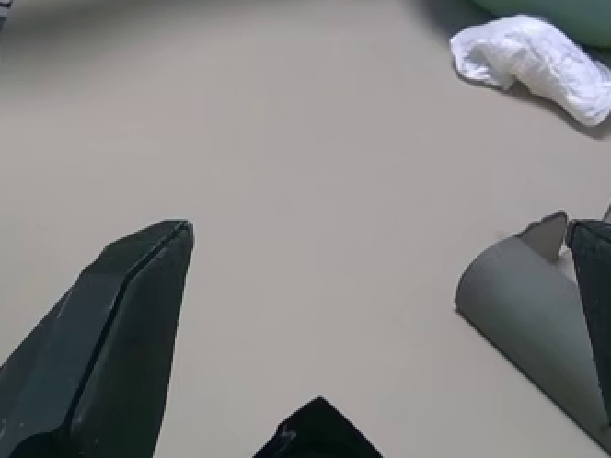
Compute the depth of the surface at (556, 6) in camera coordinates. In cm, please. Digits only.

40.5

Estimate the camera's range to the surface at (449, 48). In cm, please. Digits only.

41.0

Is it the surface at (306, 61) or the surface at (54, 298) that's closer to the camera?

surface at (54, 298)

